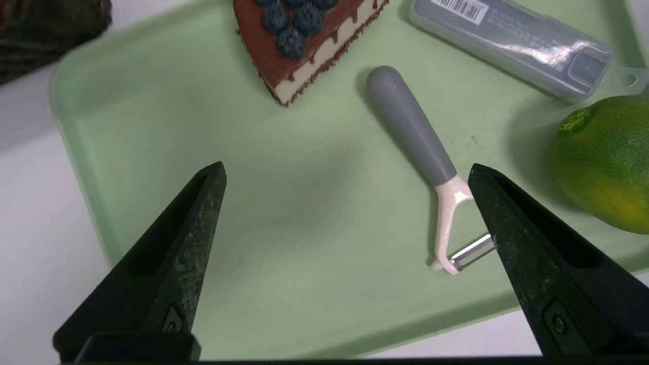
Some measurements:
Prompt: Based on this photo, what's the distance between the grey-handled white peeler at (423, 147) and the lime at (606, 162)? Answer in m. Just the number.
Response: 0.092

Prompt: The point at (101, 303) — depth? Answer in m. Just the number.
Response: 0.066

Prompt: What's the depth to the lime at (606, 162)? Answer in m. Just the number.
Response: 0.165

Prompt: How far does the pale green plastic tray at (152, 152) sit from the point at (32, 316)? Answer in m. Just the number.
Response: 0.162

